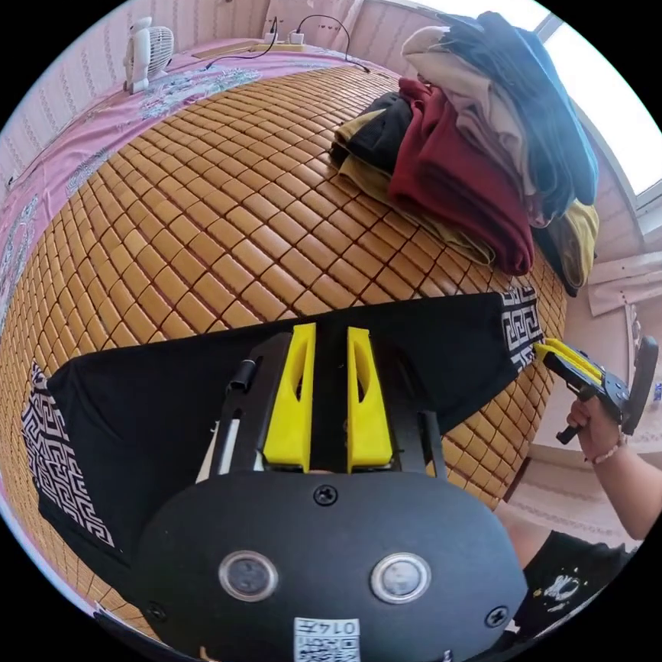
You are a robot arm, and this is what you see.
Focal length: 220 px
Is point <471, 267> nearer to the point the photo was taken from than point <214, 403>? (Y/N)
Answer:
N
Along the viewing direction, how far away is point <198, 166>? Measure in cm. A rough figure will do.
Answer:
about 21 centimetres
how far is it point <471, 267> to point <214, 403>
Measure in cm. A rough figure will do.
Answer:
about 36 centimetres
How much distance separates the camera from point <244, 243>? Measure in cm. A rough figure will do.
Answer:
about 21 centimetres
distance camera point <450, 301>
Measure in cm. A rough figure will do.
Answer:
about 23 centimetres
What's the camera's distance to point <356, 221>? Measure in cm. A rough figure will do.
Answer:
about 24 centimetres
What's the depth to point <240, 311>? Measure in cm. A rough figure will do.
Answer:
about 20 centimetres
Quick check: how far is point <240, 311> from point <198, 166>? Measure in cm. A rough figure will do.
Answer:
about 23 centimetres
